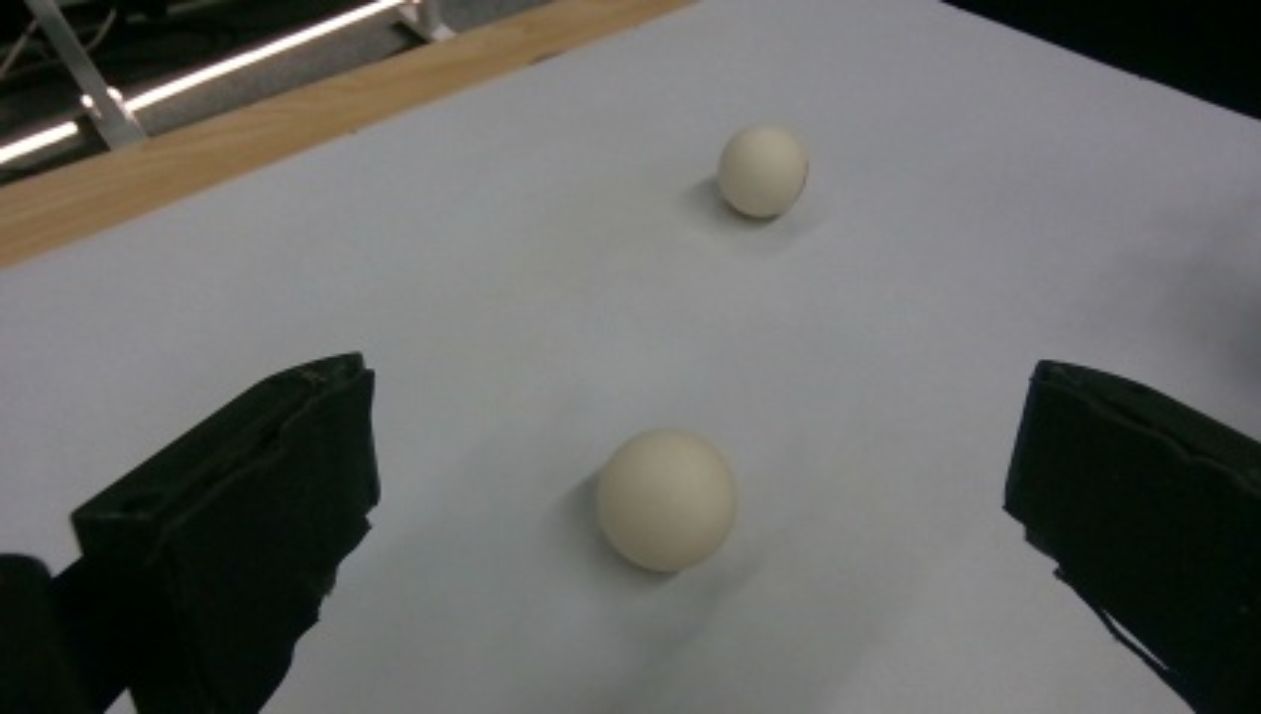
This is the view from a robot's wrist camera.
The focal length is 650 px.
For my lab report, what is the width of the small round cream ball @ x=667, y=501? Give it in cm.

3.9 cm

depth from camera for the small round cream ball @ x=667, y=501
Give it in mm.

170 mm

